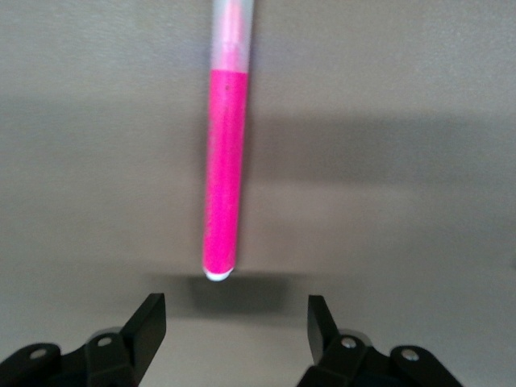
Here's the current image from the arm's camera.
To center the magenta pen at pixel (231, 14) on the gripper's axis, what sideways and vertical motion is required?
(1) 0.0 inches to the left and 5.2 inches up (2) 0.0 inches to the left and 5.2 inches down
Answer:
1
